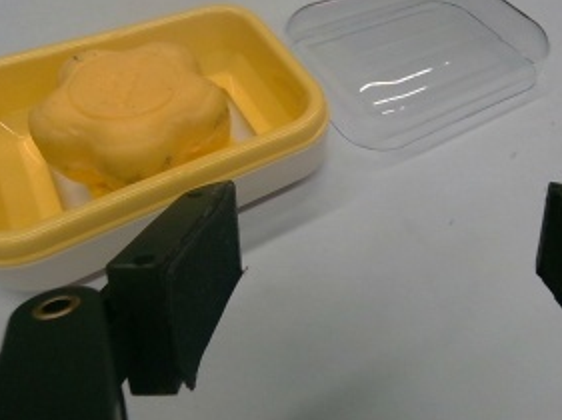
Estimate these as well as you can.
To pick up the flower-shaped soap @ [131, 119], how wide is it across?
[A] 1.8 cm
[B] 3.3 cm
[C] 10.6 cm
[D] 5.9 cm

[D]

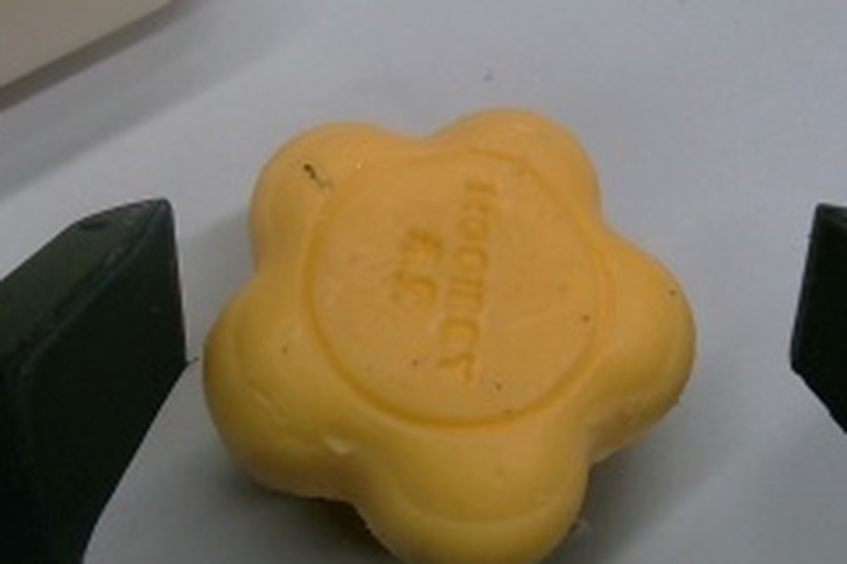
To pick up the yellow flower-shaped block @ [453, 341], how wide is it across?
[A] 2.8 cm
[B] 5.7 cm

[B]

